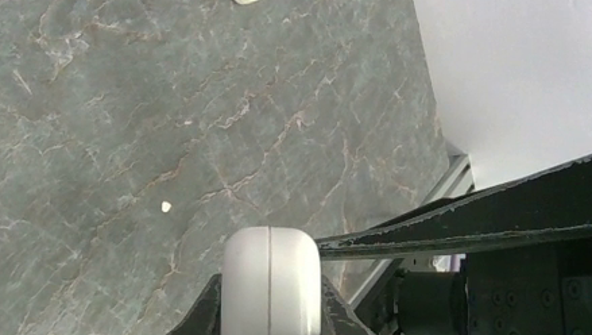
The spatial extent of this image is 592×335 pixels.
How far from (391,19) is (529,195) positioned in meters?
0.49

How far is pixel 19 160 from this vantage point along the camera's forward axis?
25.9 centimetres

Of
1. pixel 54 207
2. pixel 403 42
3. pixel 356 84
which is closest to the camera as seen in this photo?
pixel 54 207

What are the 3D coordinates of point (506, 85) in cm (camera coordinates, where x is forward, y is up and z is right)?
(72.9, 9.9, 25.8)

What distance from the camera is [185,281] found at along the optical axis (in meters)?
0.34

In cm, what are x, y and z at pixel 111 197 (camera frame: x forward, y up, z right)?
(29.8, -1.6, -9.6)

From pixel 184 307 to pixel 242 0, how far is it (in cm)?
20.7

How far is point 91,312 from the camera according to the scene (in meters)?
0.28

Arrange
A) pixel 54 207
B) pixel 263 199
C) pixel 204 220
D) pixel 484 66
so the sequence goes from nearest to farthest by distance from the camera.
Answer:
1. pixel 54 207
2. pixel 204 220
3. pixel 263 199
4. pixel 484 66

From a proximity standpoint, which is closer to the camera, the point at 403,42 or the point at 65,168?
the point at 65,168

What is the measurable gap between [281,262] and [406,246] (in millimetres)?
93

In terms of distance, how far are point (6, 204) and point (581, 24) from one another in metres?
0.64

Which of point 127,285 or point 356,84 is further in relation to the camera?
point 356,84

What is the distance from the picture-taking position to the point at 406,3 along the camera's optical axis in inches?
26.54

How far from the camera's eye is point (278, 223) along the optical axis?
1.369ft

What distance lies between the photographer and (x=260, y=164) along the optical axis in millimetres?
410

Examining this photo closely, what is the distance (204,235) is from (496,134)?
0.52 m

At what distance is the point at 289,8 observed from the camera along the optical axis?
46.2 cm

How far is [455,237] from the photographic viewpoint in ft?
0.60

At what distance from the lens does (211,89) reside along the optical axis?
0.37 meters

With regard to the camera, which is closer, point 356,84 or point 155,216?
point 155,216

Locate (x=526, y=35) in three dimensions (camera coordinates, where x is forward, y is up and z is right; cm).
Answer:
(69.9, 15.3, 26.9)

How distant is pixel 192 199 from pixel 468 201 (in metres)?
0.20
